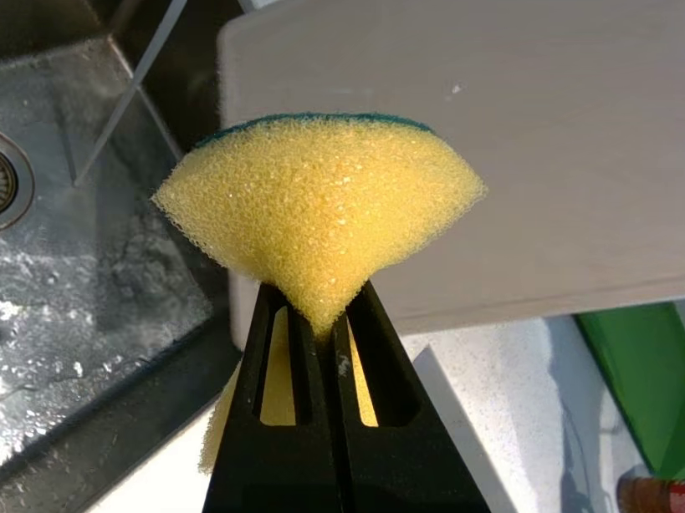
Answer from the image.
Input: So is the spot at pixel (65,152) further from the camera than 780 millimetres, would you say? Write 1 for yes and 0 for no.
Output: 0
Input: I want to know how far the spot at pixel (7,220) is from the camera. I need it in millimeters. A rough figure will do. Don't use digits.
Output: Four hundred four millimetres
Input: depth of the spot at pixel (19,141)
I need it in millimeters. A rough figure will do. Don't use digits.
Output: Four hundred twenty-one millimetres
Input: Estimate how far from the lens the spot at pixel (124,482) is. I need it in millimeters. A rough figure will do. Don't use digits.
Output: Two hundred ninety-five millimetres
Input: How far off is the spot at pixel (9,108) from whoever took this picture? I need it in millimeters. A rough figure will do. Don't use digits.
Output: Four hundred twenty-two millimetres
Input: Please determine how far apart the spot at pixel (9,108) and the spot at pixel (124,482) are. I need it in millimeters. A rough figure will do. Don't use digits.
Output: Three hundred twenty-two millimetres
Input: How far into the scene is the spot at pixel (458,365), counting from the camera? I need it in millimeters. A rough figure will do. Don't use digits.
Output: Four hundred eighty-nine millimetres
